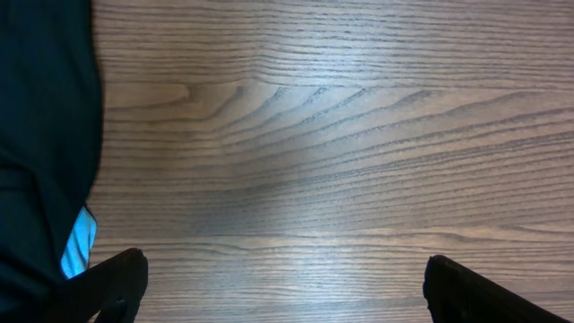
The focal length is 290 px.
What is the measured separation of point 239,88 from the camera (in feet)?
0.708

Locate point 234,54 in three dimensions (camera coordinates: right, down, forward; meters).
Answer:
(-0.038, -0.078, 0.210)

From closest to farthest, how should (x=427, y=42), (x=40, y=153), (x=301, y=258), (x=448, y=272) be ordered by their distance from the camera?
1. (x=448, y=272)
2. (x=40, y=153)
3. (x=427, y=42)
4. (x=301, y=258)

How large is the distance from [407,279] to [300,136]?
6.70 inches

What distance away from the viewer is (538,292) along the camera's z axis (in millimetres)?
289

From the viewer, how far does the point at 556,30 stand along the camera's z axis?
227mm

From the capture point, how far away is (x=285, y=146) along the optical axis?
22.9 centimetres

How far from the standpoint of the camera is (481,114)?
0.781ft

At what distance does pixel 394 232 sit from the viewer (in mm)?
257

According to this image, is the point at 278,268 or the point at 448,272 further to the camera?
the point at 278,268

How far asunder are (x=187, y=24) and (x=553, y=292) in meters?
0.416

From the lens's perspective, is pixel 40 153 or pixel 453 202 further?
pixel 453 202

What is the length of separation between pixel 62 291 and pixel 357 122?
206 millimetres

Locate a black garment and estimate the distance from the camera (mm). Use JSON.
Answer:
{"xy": [40, 135], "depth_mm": 194}

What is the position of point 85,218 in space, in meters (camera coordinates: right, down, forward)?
(-0.157, 0.043, 0.223)

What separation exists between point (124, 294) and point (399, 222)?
226 mm

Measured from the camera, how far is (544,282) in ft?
0.939

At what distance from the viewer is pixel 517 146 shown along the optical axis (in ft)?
0.814
